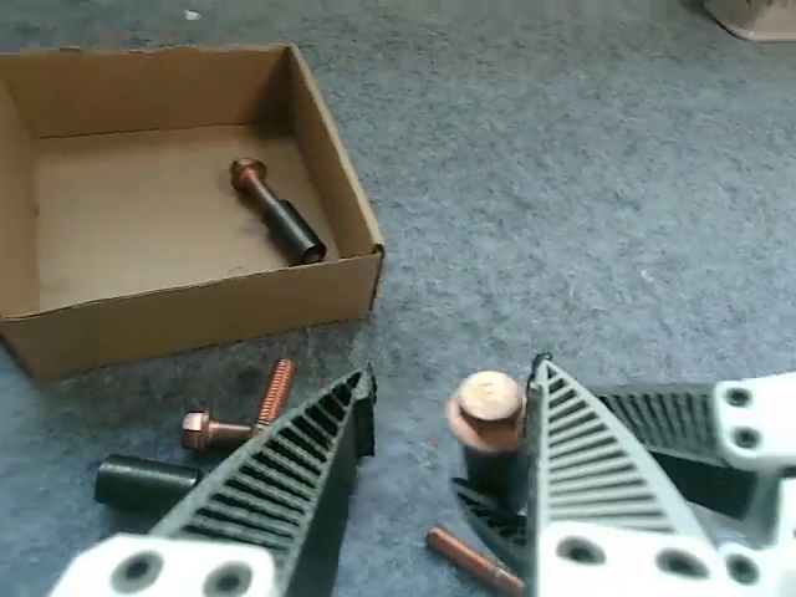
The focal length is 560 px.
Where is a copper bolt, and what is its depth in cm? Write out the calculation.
Location: (203, 434)
Edge pixels: (183, 430), (250, 430)
Apparent span = 250 - 183 = 67 px
Actual span ≈ 2.5 cm
Depth = focal length × actual span / apparent span = 560 × 2.5 / 67 = 20.9 cm
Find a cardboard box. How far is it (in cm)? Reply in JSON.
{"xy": [137, 258], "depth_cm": 26.8}
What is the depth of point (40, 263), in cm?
25.7
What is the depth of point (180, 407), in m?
0.233
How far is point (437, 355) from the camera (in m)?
0.270
